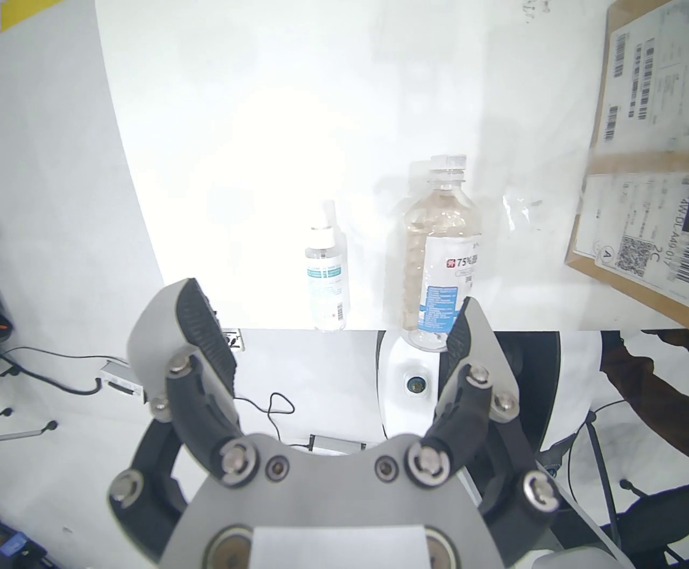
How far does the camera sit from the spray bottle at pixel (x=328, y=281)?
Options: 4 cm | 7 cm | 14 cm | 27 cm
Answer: 27 cm
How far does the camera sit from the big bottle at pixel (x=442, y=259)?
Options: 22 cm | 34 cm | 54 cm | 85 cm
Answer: 22 cm
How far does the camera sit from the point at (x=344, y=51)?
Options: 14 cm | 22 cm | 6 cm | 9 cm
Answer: 22 cm
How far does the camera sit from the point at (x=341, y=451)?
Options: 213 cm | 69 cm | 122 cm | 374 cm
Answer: 122 cm
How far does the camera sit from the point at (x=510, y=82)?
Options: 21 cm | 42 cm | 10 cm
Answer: 21 cm
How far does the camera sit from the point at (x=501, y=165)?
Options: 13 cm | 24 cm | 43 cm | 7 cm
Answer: 24 cm
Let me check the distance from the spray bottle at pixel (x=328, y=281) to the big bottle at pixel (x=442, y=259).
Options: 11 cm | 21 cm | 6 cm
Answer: 11 cm
